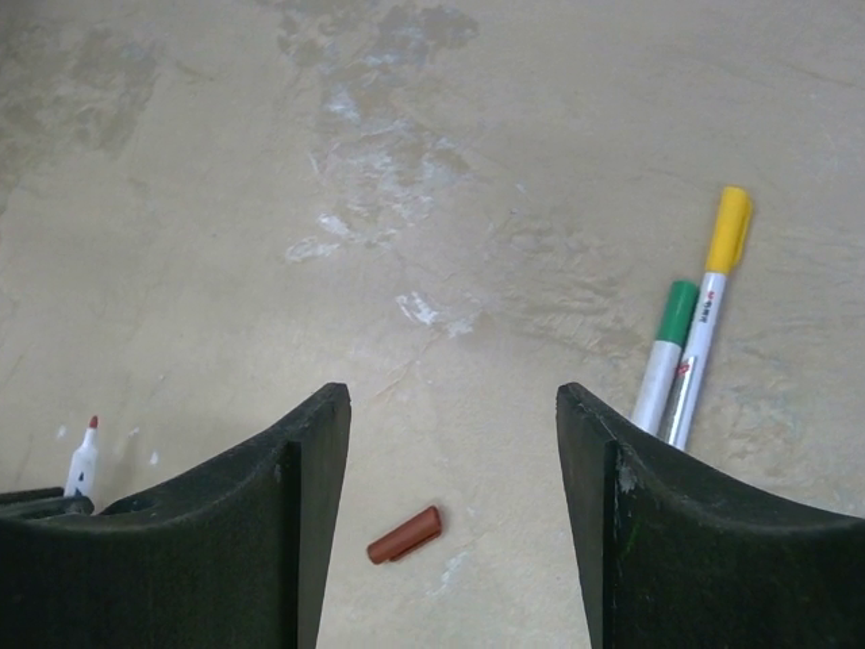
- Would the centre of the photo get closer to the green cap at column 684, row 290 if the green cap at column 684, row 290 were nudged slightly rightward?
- No
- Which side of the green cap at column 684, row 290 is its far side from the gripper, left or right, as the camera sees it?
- Right
